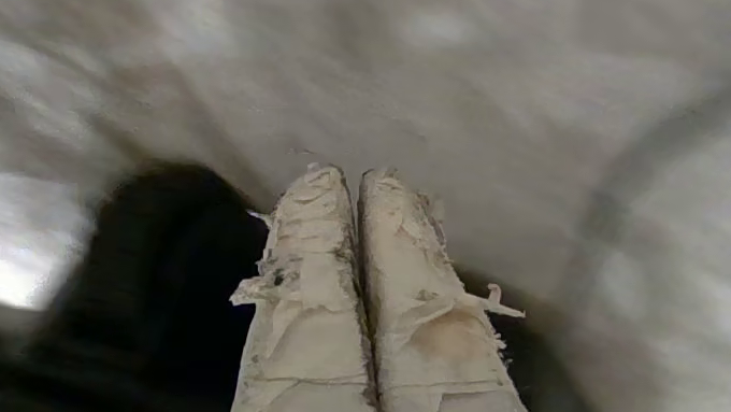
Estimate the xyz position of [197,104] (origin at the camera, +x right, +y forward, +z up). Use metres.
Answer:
(-0.099, 0.398, 0.059)

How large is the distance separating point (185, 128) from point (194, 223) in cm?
6.6

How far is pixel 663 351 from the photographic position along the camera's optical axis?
0.509 m

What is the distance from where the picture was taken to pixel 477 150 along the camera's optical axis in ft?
1.205

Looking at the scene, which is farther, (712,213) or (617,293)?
(617,293)

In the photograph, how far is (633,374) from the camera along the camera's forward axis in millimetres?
559

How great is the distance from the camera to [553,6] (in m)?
0.281

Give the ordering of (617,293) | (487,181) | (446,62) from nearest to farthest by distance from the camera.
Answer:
(446,62) < (487,181) < (617,293)

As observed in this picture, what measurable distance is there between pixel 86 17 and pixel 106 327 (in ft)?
0.605

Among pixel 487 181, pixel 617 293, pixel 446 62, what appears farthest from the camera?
pixel 617 293

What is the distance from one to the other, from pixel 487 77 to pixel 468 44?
0.022 metres

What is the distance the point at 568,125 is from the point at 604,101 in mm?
23

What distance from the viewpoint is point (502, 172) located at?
37.8cm

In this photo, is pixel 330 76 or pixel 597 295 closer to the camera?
pixel 330 76

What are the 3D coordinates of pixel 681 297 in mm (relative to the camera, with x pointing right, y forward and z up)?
(190, 437, -56)

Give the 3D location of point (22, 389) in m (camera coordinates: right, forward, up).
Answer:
(-0.202, 0.380, -0.107)

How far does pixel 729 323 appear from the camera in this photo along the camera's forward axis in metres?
0.448

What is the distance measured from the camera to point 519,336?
19.56 inches

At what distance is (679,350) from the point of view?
1.642ft

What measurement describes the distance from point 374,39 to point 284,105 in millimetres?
79

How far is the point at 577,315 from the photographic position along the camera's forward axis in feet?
1.629

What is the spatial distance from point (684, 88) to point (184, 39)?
0.763ft
